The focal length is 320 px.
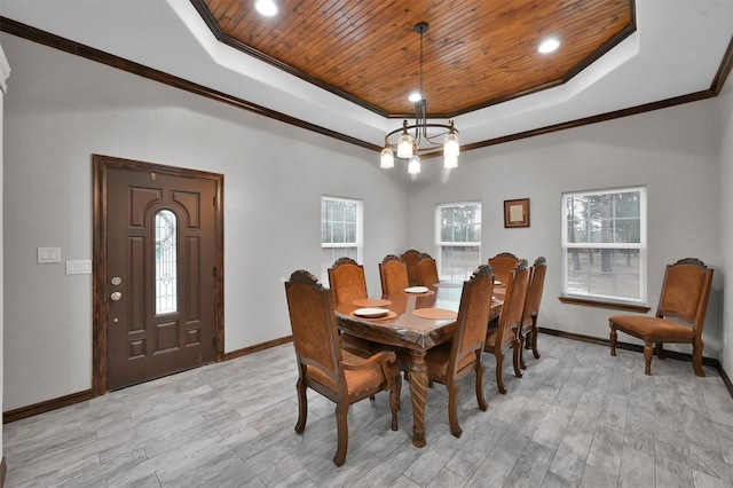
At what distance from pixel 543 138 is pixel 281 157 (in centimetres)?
354

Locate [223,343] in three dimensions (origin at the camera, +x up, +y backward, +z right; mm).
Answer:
(-1071, -3504, -1542)

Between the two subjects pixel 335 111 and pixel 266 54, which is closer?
pixel 266 54

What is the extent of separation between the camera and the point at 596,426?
7.38 ft

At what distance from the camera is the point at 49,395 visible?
2.49m

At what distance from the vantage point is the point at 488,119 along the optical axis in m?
4.34

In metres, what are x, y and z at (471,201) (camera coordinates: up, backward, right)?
(0.68, -5.16, 1.67)

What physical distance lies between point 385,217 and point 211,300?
3.05 m

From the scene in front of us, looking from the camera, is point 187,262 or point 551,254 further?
point 551,254

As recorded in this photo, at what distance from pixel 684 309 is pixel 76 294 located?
18.3ft

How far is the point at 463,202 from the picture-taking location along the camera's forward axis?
5.27 meters

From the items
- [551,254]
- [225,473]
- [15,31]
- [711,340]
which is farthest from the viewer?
[551,254]

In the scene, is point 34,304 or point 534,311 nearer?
point 34,304

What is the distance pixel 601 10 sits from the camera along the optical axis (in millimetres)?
2488

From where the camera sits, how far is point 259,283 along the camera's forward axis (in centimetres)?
382

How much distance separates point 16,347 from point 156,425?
47.2 inches

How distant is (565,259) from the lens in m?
4.34

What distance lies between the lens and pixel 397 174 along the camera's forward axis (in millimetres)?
5750

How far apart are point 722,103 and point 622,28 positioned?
1.36 meters

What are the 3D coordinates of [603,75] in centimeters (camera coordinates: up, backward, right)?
(161, -309, 226)

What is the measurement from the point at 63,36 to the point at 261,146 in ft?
5.86

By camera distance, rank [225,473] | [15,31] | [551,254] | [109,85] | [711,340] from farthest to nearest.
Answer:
1. [551,254]
2. [711,340]
3. [109,85]
4. [15,31]
5. [225,473]

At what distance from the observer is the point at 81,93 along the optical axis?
2645mm
